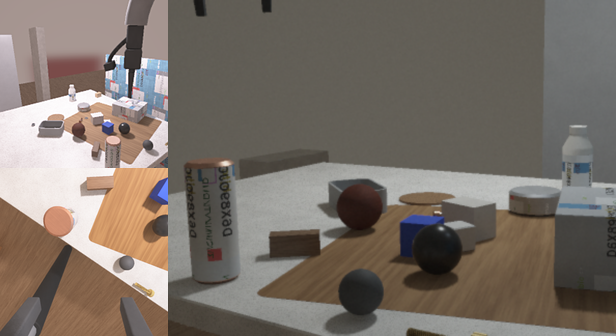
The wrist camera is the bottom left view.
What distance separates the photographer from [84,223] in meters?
0.35

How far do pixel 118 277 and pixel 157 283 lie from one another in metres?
0.13

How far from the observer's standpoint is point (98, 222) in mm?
352

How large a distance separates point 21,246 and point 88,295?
0.90 m

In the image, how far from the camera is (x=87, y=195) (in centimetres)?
33.2

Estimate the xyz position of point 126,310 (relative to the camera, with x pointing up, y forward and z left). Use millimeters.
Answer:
(-35, 76, -25)

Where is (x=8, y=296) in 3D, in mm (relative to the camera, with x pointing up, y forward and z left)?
(-512, 1539, 863)

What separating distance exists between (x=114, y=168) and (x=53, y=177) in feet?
0.50

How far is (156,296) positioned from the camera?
423 mm

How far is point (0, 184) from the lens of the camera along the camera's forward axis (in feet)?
1.08

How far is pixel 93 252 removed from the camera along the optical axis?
1.246ft

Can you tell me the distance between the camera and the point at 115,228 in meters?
0.36

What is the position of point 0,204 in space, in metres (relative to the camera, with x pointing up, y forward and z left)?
(0.441, 1.222, 0.765)

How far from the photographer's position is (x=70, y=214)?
221 millimetres

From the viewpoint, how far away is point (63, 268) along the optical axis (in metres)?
0.87
